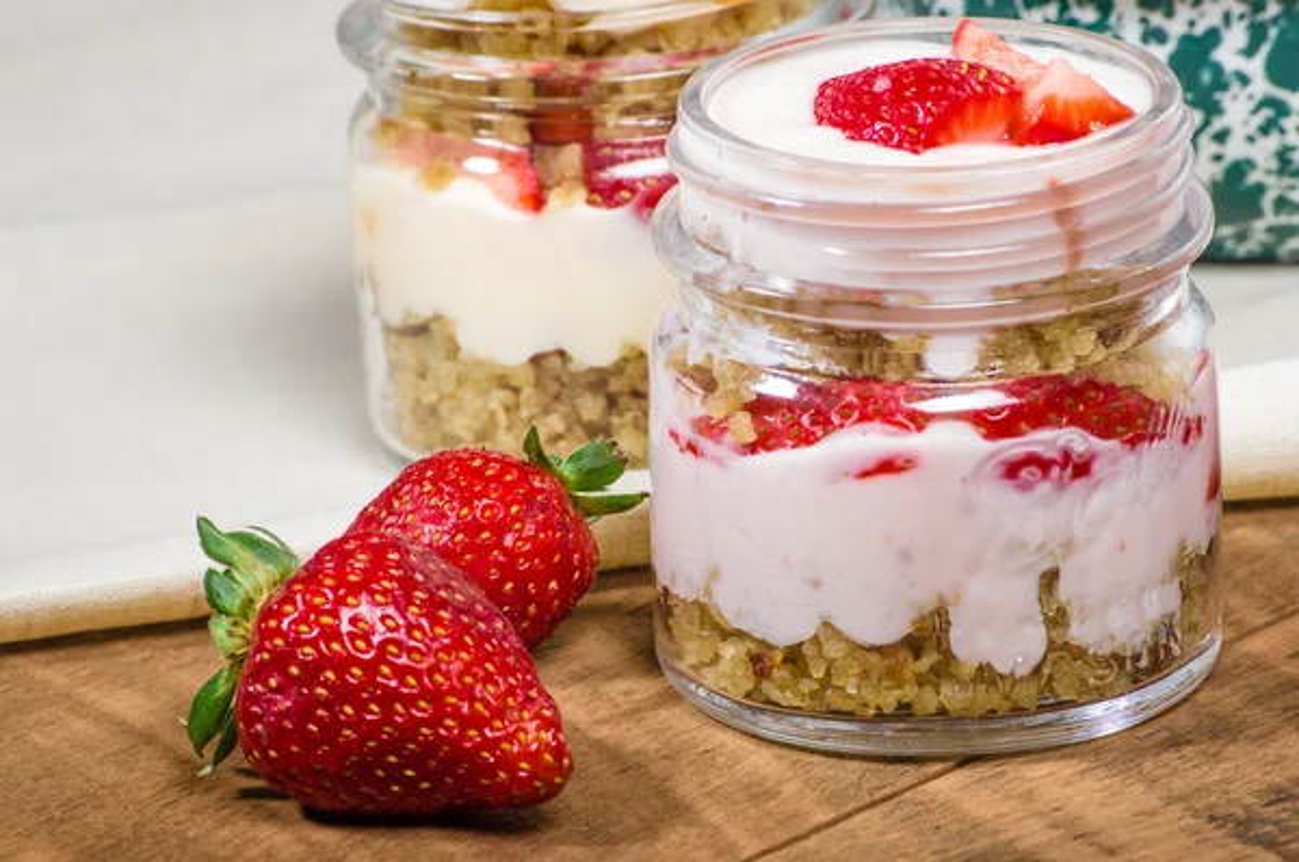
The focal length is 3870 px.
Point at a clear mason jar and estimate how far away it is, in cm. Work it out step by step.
Pixel: (936, 429)
Edges: (929, 20), (936, 754)
Apparent size = sqrt((936 - 929)**2 + (754 - 20)**2) = 734 px
Real size ~ 8.8 cm
Depth = focal length * real size / apparent size = 3870 * 8.8 / 734 = 46.4 cm
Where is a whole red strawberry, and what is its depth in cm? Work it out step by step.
Pixel: (371, 681)
Edges: (211, 603), (570, 767)
Apparent size = sqrt((570 - 211)**2 + (767 - 603)**2) = 395 px
Real size ~ 4.6 cm
Depth = focal length * real size / apparent size = 3870 * 4.6 / 395 = 45.1 cm
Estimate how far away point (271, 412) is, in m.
0.611
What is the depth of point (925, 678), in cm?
46.7
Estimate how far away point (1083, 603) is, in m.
0.465
